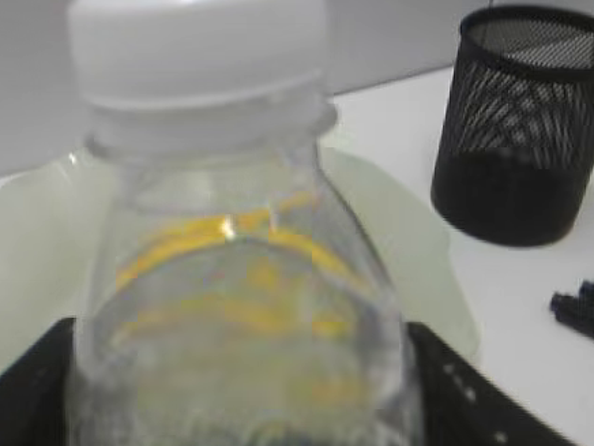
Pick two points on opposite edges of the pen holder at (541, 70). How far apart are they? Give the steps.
Actual span ≈ 13.1 cm
Edge pixels: (511, 244), (553, 9)
Span in pixels = √((553 - 511)² + (244 - 9)²) = 239 px
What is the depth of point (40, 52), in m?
0.40
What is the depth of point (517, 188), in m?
0.34
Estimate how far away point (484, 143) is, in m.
0.34
